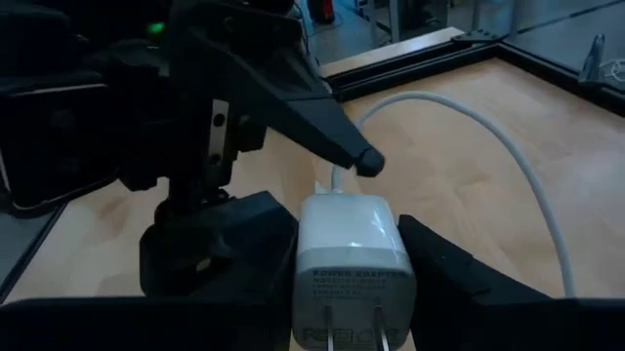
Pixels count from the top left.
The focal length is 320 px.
1. Answer this for the image: the point at column 216, row 46 closer to the camera than the small white adapter at column 353, row 248?
1. Yes
2. No
2.
2. Let me know the depth of the point at column 155, row 124.
1. 7.1 centimeters
2. 14.2 centimeters
3. 28.3 centimeters
2.
3. how far between the point at column 155, row 124 and the small white adapter at column 353, row 248
1. 11.1 centimeters
2. 23.4 centimeters
1.
4. From where this photo was taken, how far away is the point at column 201, row 35?
1. 11.9 centimeters
2. 24.5 centimeters
3. 5.7 centimeters
4. 2.8 centimeters
1.
5. What is the distance between the camera and the point at column 296, row 165?
1. 9.2 centimeters
2. 19.5 centimeters
3. 4.3 centimeters
4. 41.6 centimeters
4.
6. the depth at the point at column 595, row 101?
1. 37.0 centimeters
2. 66.4 centimeters
3. 119.0 centimeters
1.
7. Could you work out the distance between the point at column 553, row 311 and the point at column 296, row 165?
1. 56.0 centimeters
2. 38.2 centimeters
2.
